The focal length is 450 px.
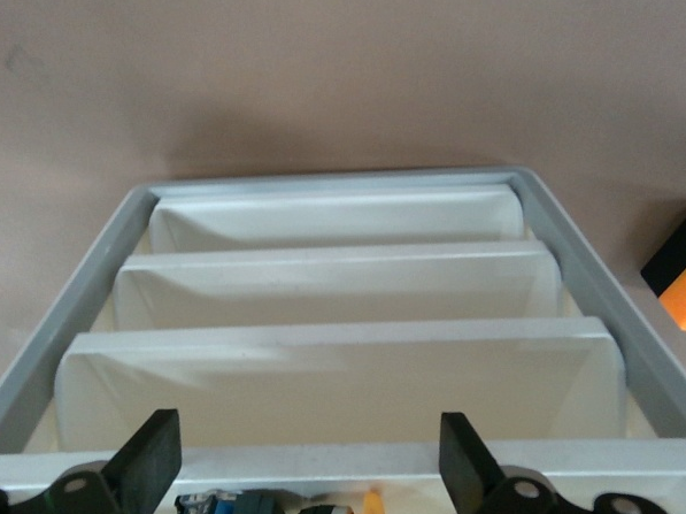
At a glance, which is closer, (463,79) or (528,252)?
(528,252)

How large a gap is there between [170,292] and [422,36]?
21.7 centimetres

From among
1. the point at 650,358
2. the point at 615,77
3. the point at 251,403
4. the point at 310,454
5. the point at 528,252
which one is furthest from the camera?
the point at 615,77

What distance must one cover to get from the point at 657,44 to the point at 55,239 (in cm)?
45.6

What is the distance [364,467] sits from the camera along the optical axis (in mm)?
154

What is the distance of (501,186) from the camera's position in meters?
0.309

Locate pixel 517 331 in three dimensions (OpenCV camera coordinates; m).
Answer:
(0.079, 0.034, 0.201)

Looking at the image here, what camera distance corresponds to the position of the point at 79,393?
0.205 metres

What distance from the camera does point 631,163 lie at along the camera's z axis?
315 mm

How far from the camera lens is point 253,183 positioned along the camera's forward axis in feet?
1.035

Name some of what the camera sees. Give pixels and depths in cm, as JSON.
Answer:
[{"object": "top drawer", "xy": [347, 460], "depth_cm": 15.7}]

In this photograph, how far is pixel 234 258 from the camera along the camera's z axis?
262mm

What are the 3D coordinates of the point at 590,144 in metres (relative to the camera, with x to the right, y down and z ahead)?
(0.170, -0.077, 0.307)

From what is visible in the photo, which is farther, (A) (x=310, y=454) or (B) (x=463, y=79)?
(B) (x=463, y=79)

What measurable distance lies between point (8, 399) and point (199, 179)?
195 millimetres

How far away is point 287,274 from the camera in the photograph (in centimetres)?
26.4

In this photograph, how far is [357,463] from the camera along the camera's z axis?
0.156 m

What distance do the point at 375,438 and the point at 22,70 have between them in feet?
1.044
